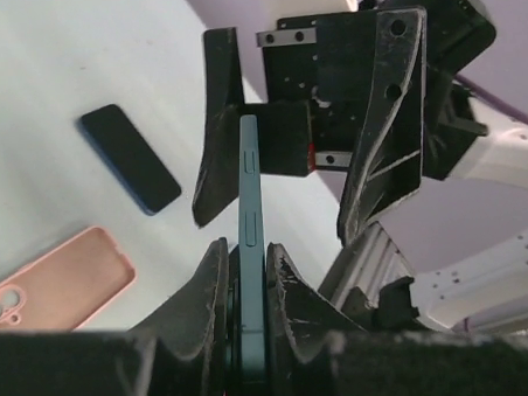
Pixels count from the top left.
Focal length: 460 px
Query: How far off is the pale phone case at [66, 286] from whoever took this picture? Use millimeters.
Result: The depth is 439 millimeters.
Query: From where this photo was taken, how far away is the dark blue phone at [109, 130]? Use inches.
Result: Roughly 22.1 inches from the viewpoint.
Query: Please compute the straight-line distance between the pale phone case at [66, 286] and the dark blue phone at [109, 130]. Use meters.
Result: It's about 0.207 meters.
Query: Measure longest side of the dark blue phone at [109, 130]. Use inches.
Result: I'd guess 5.7 inches.
